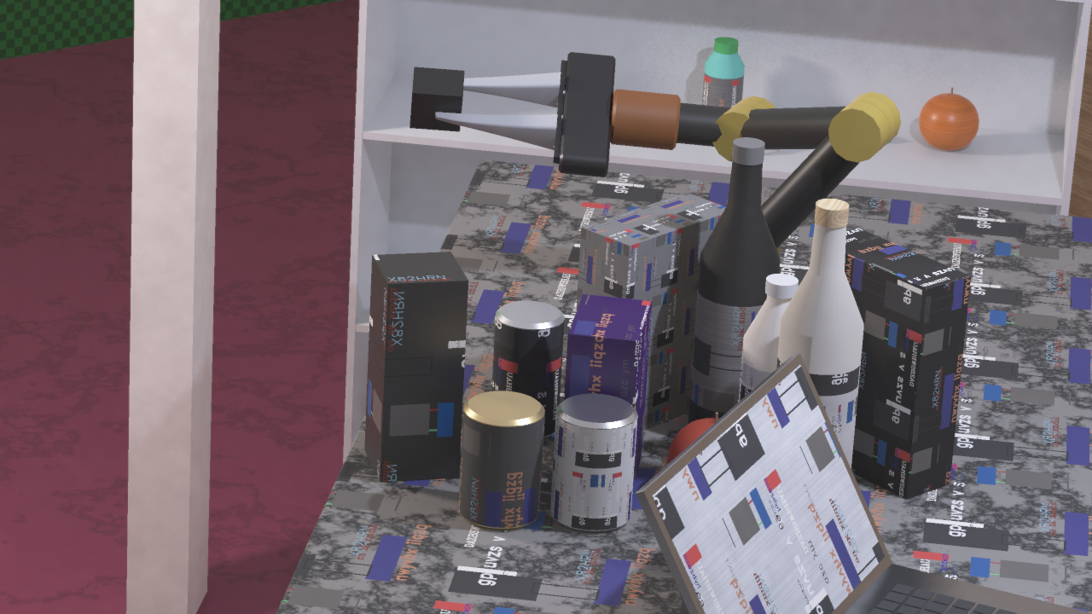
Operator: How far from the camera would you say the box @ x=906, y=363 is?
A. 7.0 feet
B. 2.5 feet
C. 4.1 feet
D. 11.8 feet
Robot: D.
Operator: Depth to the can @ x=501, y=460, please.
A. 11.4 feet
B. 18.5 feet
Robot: A.
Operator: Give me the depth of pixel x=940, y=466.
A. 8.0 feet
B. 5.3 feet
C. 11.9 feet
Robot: C.
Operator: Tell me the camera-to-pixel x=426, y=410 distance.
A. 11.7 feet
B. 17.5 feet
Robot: A.
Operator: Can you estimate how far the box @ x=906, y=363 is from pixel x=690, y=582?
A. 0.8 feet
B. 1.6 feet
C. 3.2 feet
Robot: B.
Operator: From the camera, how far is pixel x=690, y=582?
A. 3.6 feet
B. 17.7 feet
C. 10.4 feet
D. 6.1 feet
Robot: C.
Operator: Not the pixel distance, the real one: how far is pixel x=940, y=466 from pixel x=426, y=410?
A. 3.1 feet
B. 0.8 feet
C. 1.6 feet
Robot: C.
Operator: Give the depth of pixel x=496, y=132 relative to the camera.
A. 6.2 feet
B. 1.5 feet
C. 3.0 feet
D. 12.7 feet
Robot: D.
